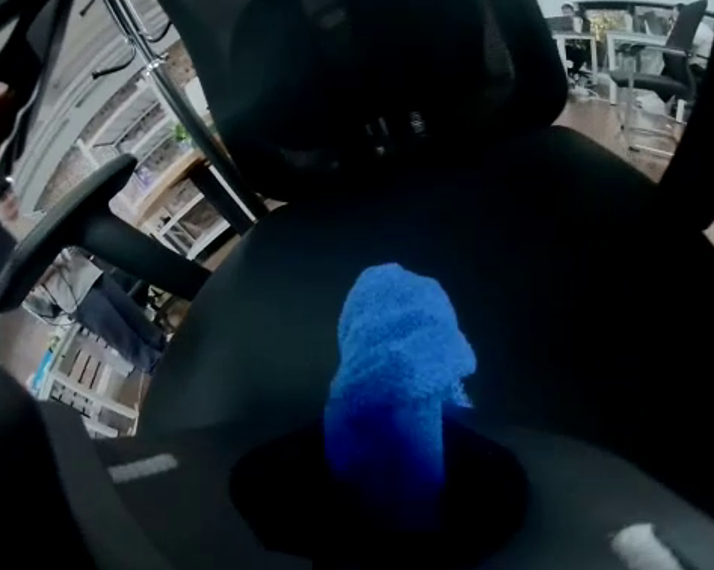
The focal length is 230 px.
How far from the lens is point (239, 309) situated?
8.94 inches

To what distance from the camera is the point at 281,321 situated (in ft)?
0.615

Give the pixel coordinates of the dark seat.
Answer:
(583,343)

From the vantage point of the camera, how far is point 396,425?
6.6cm

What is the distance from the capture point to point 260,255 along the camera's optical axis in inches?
11.20

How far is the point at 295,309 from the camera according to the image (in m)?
0.190

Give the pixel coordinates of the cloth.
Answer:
(399,349)

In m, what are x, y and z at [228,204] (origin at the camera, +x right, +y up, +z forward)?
(-0.557, 0.342, 0.909)

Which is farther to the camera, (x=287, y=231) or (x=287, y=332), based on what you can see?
(x=287, y=231)

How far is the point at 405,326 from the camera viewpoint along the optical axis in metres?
0.082

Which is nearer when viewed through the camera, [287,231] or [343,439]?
[343,439]

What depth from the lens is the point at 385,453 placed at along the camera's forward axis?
0.065m

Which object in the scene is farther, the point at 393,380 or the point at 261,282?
the point at 261,282

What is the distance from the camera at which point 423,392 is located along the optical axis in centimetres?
6.9

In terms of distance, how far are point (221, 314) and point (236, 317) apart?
0.106 feet

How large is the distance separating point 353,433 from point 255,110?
1.174 feet

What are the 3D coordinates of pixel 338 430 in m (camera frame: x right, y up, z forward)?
(-0.008, -0.052, 0.074)

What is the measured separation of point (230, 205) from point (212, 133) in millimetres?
494

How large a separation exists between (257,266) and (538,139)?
1.222 ft
